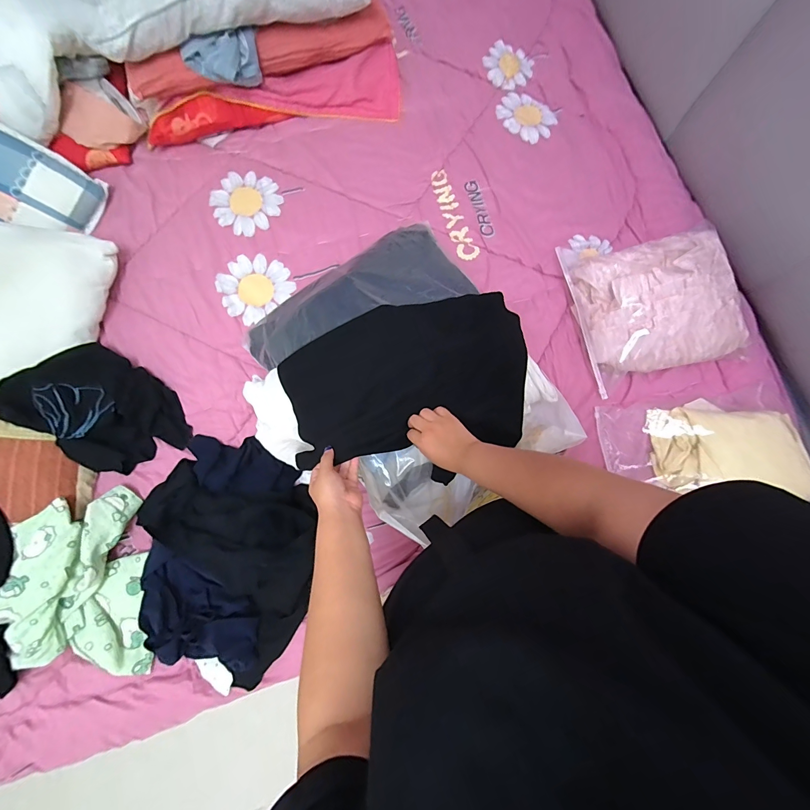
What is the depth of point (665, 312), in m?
0.67
